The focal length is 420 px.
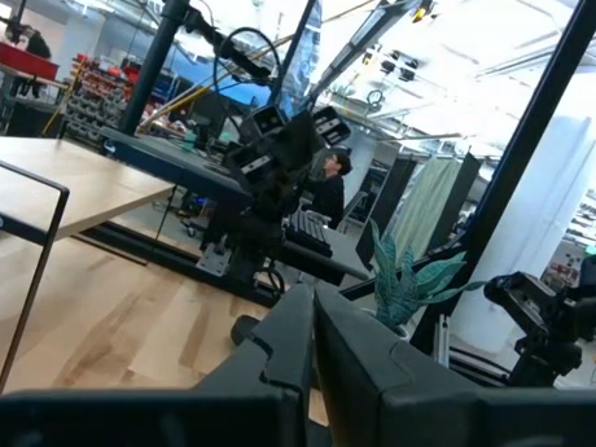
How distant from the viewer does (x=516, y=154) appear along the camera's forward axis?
0.69 meters

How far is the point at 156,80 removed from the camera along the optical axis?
1053mm

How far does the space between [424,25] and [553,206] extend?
7.036ft

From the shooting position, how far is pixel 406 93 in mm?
4548

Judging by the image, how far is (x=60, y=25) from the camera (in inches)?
138.10

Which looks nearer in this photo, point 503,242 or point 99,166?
point 99,166

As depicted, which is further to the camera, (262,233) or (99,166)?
(262,233)

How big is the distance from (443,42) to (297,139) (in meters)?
4.36

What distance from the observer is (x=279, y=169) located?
0.57 metres

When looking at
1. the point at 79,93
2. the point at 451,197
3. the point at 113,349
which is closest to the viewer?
the point at 113,349

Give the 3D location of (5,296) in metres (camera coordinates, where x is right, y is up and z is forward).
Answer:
(-0.315, -0.078, 0.431)

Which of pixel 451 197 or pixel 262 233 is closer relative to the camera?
pixel 262 233

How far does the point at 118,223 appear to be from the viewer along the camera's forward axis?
2.431 ft

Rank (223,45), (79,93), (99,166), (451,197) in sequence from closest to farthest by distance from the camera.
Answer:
(99,166), (223,45), (79,93), (451,197)

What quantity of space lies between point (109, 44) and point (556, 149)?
13.396 ft

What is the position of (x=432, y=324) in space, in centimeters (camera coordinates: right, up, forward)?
(23.6, -17.9, 75.4)

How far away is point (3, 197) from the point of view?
29.1 cm

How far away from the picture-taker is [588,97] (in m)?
3.82

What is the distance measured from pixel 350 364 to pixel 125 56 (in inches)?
164.86

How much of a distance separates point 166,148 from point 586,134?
3987mm

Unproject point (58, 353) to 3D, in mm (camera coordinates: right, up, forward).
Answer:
(-230, -124, 386)

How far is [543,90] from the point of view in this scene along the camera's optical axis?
0.67m

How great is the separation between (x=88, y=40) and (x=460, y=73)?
11.782ft
